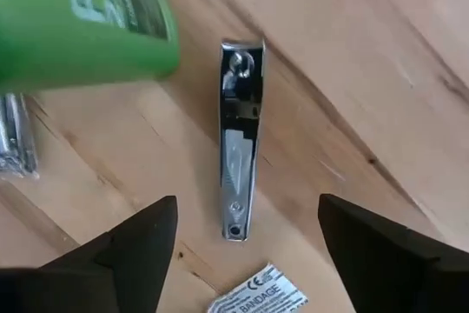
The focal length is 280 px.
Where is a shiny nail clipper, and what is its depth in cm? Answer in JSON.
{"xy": [238, 139], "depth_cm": 10.5}
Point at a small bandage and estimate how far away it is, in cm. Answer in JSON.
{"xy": [260, 291], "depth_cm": 13.6}
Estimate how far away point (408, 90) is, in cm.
10.4
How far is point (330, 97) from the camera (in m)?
0.108
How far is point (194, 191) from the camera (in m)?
0.126
